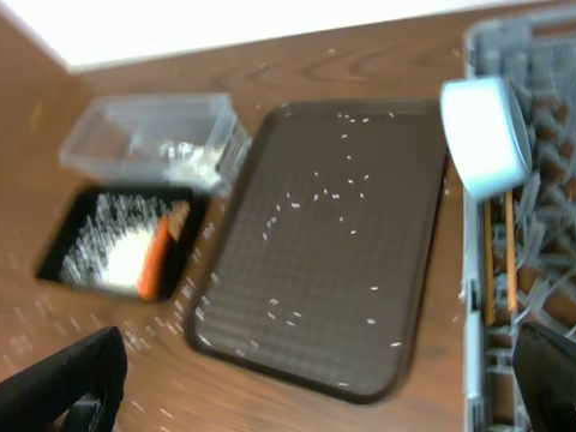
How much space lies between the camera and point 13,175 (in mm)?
918

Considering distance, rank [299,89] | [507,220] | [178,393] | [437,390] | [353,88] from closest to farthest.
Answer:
[437,390], [507,220], [178,393], [353,88], [299,89]

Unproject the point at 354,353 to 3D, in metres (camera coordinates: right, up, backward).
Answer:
(0.075, -0.154, -0.432)

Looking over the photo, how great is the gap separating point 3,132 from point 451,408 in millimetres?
1073

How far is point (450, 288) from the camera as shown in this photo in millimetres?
422

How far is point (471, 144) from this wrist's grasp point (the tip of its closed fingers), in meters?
0.280

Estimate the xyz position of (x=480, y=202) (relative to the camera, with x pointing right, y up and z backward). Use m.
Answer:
(0.185, 0.013, -0.360)

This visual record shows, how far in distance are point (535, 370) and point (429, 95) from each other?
1.777 ft

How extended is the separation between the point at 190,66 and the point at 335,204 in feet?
1.678

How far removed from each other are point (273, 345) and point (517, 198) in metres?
0.333

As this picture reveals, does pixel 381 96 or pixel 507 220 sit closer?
pixel 507 220

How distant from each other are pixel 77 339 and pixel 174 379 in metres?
0.201

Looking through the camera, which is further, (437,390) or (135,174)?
(135,174)

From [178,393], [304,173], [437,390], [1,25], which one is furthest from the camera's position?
[1,25]

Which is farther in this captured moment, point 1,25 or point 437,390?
point 1,25

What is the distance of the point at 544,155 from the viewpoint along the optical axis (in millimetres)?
430

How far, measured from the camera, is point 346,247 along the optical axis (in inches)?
19.48

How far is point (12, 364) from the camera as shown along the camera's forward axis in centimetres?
64.7

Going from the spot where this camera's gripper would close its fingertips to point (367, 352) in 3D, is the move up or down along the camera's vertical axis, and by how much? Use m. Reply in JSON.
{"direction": "down", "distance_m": 0.117}

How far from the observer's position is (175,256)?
0.597 meters

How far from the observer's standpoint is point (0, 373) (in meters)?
0.648

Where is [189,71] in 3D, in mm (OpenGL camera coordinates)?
(-206, 304, -832)

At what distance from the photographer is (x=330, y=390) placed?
0.425 metres

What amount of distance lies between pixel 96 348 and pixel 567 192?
475 millimetres

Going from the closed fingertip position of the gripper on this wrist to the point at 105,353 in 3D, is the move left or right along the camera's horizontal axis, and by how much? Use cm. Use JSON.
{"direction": "left", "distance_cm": 4.7}

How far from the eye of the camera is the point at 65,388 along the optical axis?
0.076 metres

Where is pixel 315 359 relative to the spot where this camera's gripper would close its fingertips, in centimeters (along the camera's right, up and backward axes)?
(2.5, -13.1, -35.3)
